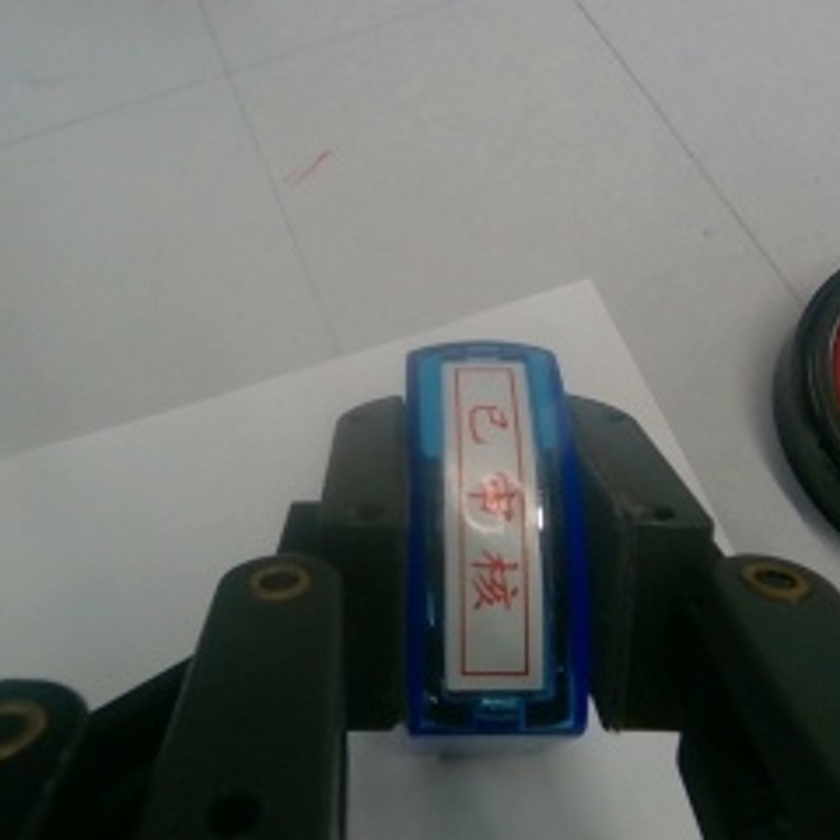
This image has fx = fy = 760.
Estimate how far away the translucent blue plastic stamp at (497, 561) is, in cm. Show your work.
True span ≈ 4.5 cm
Opposite edges: (497, 344), (497, 733)
Span in pixels = 733 - 344 = 389 px
Distance from the camera = focal length · true span / span in pixels = 760 · 4.5 / 389 = 8.8 cm
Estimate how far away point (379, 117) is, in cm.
18.6
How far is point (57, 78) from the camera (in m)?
0.200
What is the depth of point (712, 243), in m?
0.163
